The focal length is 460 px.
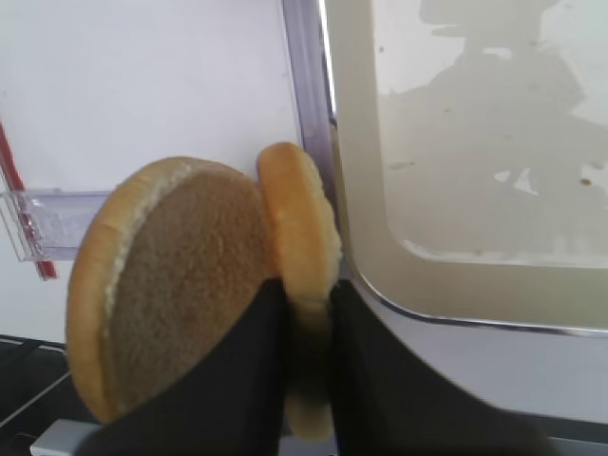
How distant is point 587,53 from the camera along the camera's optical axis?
0.138m

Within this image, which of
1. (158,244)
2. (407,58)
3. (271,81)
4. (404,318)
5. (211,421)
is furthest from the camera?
(404,318)

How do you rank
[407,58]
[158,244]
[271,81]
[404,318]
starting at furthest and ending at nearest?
[404,318] > [271,81] > [407,58] > [158,244]

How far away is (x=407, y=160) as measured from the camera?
0.552ft

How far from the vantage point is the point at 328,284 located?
10.9cm

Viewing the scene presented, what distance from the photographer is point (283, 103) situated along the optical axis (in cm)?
17.7

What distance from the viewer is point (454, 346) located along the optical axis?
19.3 cm

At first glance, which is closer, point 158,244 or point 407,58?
point 158,244

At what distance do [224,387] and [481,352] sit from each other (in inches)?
5.89

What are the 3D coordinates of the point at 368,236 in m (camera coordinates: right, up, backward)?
(0.023, -0.011, -0.172)

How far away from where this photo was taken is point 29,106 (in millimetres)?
220

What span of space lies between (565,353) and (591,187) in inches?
2.66

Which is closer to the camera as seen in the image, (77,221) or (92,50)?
(92,50)

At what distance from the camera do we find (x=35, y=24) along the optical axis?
0.201 m

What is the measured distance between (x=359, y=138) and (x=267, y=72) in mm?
44

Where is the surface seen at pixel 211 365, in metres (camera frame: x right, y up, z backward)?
(-0.015, -0.026, -0.077)

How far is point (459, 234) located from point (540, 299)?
34 mm

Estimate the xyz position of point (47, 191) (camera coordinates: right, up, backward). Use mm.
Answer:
(-131, 7, -237)

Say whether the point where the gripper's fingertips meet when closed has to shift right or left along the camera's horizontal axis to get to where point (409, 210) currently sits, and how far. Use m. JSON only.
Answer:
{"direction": "right", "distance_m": 0.038}

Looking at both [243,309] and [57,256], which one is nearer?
[243,309]

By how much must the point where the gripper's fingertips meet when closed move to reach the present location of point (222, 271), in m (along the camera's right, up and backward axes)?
(-0.029, 0.006, -0.038)

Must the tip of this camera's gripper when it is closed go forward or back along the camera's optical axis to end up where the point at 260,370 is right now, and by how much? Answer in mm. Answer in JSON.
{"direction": "back", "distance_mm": 45}

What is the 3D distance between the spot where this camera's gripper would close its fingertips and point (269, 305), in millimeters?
24

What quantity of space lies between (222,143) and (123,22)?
0.201 ft

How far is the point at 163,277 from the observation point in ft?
0.443

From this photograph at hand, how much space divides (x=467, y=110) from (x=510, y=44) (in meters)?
0.023

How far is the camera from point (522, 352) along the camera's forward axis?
183 millimetres
